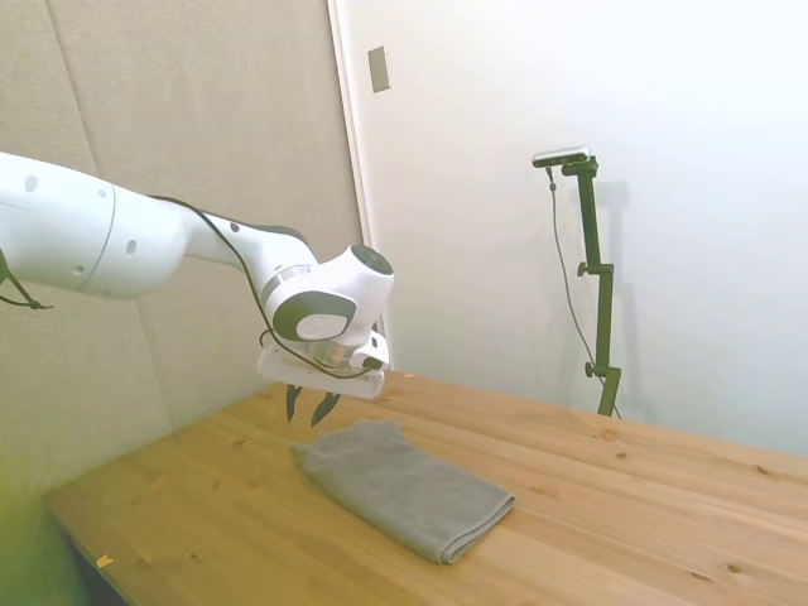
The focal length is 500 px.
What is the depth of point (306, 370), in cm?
77.1
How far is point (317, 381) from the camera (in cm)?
78.7
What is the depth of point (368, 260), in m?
0.666
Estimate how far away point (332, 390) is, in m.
0.803
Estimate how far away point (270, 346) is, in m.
0.746
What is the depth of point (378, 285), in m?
0.671
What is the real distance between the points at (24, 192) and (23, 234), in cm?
3.3
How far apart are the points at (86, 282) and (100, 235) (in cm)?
4.8
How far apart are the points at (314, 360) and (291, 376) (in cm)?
5.1
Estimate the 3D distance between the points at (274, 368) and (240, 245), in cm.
20.5
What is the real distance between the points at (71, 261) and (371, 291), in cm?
34.5
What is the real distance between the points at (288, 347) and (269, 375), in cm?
6.3
